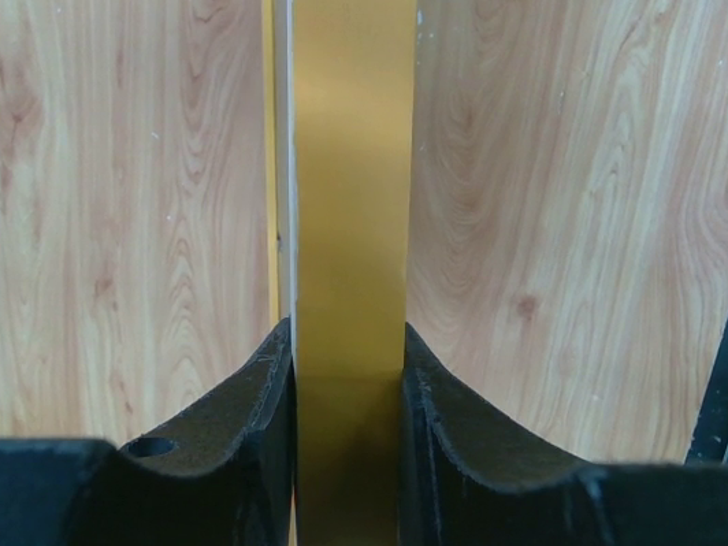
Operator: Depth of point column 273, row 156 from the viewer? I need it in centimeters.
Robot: 42.5 cm
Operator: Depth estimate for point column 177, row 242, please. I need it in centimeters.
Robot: 46.9 cm
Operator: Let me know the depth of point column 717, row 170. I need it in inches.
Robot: 13.3 in
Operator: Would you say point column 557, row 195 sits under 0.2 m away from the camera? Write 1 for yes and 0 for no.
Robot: 0
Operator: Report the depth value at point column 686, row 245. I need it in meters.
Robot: 0.354 m
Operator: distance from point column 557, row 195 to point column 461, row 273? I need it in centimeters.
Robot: 8.0 cm
